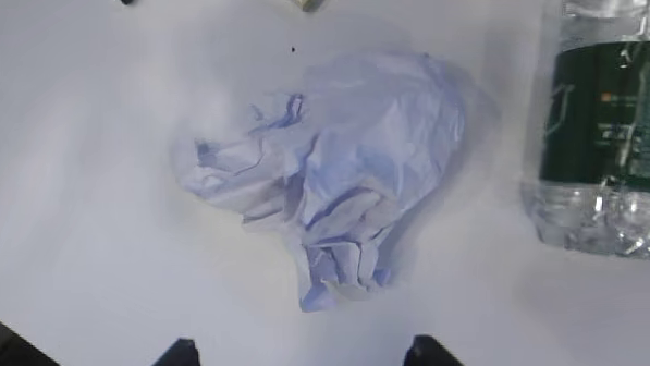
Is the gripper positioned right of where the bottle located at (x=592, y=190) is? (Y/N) N
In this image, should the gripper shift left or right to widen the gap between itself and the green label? Left
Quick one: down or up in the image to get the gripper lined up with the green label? Up
